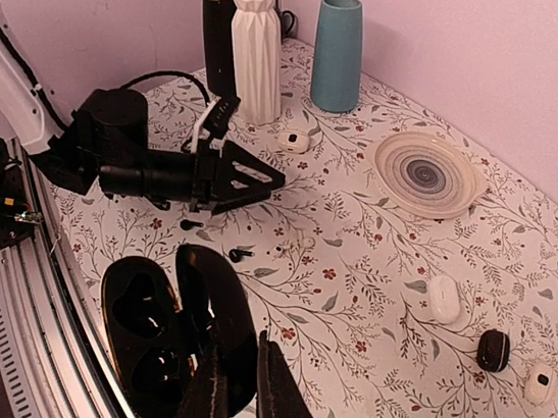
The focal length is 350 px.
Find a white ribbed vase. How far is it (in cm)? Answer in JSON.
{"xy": [255, 22], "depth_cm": 49.8}
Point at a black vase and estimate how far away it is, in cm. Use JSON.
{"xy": [219, 7], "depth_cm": 56.7}
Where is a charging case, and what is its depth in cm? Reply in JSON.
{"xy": [156, 335], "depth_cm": 9.3}
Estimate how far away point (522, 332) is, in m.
0.32
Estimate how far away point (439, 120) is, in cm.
62.4
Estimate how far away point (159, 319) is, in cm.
9.6
